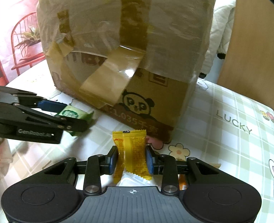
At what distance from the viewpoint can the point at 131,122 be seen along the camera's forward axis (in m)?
0.189

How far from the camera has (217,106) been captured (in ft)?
0.802

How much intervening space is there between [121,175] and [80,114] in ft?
0.365

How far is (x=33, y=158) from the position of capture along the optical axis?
14.6 cm

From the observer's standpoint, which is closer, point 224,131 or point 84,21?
point 84,21

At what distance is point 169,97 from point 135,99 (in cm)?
4.3

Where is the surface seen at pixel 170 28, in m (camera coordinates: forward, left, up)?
(0.087, -0.026, 0.066)

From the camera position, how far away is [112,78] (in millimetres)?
101

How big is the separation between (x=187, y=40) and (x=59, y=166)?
0.130 metres

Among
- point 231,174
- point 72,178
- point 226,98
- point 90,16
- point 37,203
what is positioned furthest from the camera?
point 226,98

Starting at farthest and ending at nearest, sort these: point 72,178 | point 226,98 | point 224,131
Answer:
1. point 226,98
2. point 224,131
3. point 72,178

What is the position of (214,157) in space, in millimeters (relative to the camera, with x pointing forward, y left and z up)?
(161, -113, -65)

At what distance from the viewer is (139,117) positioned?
0.566ft

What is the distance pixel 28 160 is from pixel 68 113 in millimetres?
104

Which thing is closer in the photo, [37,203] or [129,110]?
[37,203]

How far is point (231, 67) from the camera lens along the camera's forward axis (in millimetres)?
396

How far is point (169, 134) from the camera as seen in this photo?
0.544 feet

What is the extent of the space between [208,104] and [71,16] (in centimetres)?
28.2

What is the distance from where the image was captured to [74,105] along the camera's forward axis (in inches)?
9.14

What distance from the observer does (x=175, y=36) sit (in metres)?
0.090

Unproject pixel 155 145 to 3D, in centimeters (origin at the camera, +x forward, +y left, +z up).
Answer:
(17.8, -2.6, -4.7)

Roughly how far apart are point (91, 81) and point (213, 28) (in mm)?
656
